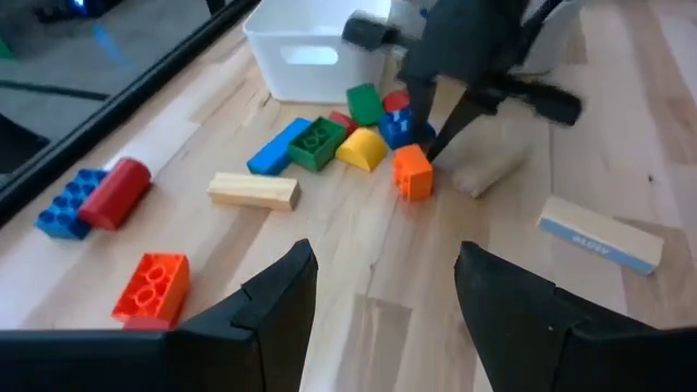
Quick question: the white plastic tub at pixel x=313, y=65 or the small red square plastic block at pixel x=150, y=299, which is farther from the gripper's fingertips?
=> The white plastic tub
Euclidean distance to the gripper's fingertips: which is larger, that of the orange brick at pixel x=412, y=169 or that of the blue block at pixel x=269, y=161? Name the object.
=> The blue block
